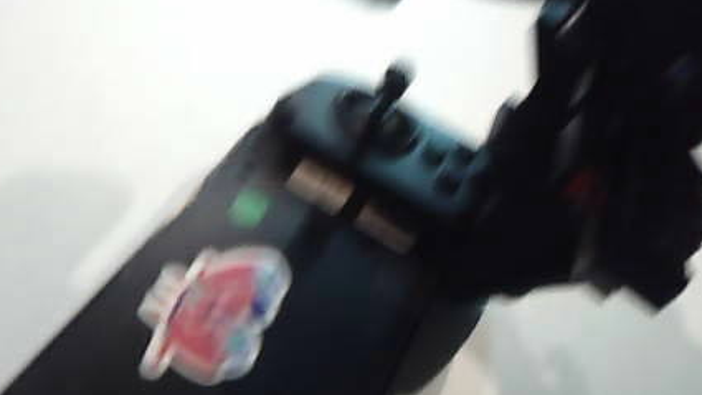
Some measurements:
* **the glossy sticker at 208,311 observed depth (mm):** 205
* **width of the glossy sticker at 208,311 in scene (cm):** 3.7
